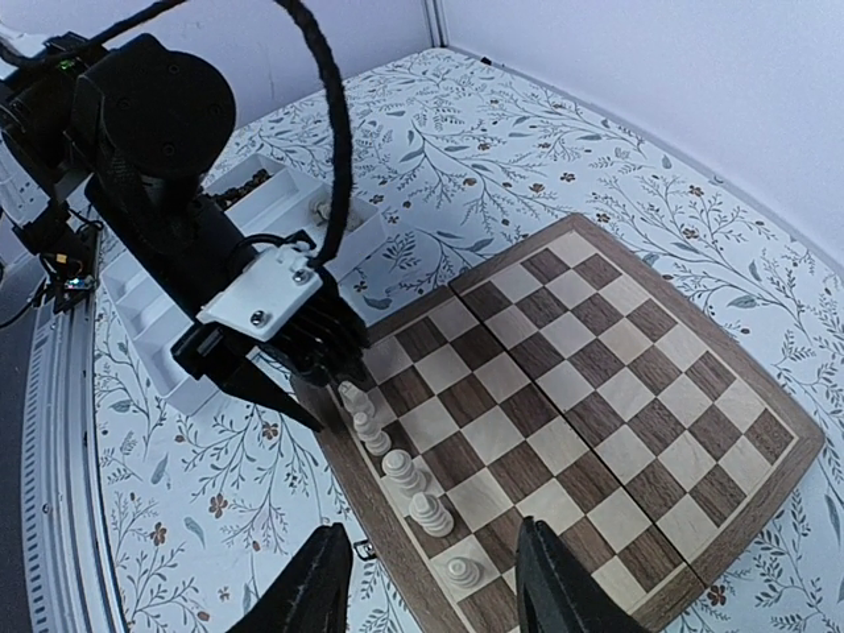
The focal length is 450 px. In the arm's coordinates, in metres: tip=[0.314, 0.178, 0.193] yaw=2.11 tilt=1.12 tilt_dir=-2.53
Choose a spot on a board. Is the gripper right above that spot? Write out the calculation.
Board: at (558, 389)
Going straight down, the gripper lands at: (474, 586)
Offset right in the picture ≈ 0.064 m
Offset up in the picture ≈ 0.120 m
Picture right, in the arm's axes = (cos(yaw), sin(yaw)) = (cos(2.11), sin(2.11)) = (-0.513, 0.858)
Picture up, in the arm's axes = (-sin(yaw), cos(yaw)) = (-0.858, -0.513)
Move = offset right * picture right + offset up * picture up = 0.064 * (-0.513, 0.858) + 0.120 * (-0.858, -0.513) = (-0.136, -0.007) m
Goal = tip + move = (0.314, 0.178) + (-0.136, -0.007) = (0.178, 0.171) m
Length of the move = sqrt((-0.136)^2 + (-0.007)^2) = 0.136 m
Lined up (within 0.02 m)? 0.136 >= 0.02, so no
